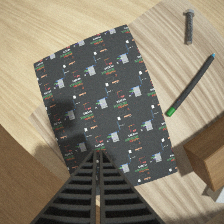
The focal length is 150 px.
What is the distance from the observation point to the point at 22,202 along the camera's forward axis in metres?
0.39

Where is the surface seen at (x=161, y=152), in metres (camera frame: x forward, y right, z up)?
(0.215, 0.075, -0.060)

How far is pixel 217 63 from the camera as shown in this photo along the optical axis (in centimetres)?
21.0

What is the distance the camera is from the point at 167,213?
0.23 meters

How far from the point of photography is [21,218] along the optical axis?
32.9 cm

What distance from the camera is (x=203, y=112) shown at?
21.7 centimetres

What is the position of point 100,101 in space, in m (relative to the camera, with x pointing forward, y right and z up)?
(0.218, -0.016, 0.015)

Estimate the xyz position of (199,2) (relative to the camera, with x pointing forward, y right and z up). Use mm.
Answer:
(206, 172, 207)

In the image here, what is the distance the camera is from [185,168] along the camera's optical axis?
0.22 meters

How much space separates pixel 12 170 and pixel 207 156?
2.034ft

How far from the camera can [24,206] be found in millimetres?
375

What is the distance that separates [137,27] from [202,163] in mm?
218

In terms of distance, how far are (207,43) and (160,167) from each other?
0.22 meters

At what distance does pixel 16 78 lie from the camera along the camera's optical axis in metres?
0.24

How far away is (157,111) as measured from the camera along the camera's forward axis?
21.3 cm

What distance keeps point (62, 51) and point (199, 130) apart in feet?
0.82

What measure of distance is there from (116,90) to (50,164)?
16.8 centimetres
